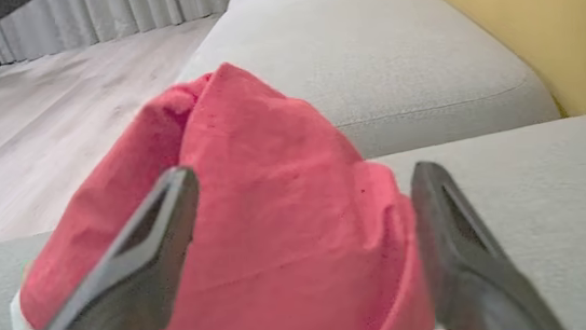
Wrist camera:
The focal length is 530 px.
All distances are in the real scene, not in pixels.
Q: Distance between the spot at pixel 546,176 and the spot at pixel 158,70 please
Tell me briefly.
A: Roughly 2.352 metres in a straight line.
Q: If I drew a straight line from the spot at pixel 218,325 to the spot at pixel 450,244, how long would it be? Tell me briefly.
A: Looks like 0.149 metres.
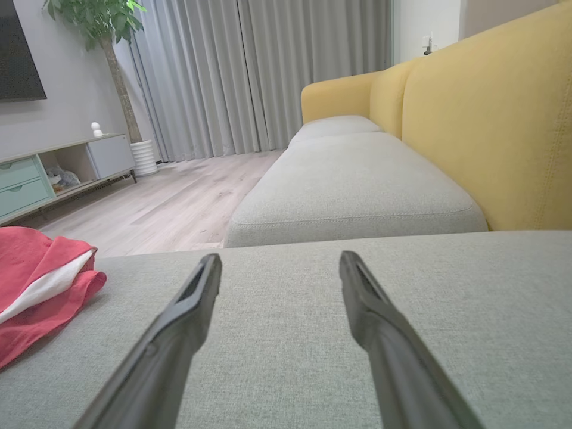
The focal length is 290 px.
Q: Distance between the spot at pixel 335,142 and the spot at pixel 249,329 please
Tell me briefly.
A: Roughly 1.175 metres in a straight line.
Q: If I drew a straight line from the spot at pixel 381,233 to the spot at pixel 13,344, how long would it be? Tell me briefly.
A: Looks like 0.573 metres.
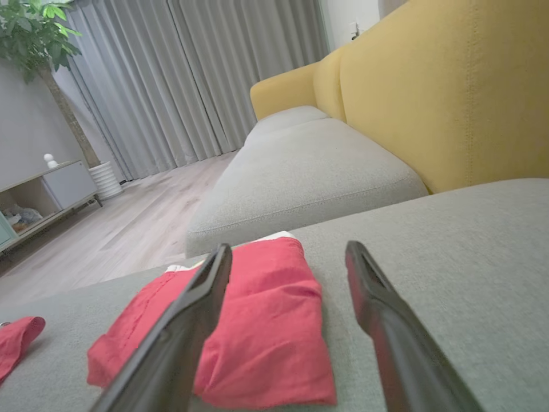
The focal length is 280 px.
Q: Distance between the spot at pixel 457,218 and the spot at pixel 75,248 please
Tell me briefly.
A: Roughly 2.221 metres in a straight line.
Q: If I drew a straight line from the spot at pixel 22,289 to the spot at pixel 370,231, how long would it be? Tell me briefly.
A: Looks like 1.956 metres.
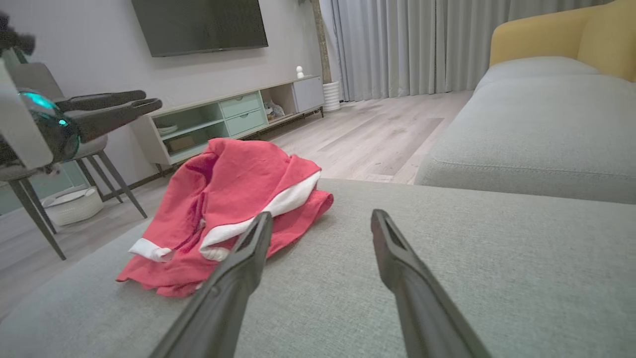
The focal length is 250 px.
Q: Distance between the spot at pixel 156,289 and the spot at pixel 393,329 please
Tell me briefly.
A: Roughly 0.247 metres in a straight line.
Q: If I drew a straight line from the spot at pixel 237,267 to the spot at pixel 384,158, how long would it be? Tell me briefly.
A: Looks like 1.506 metres.
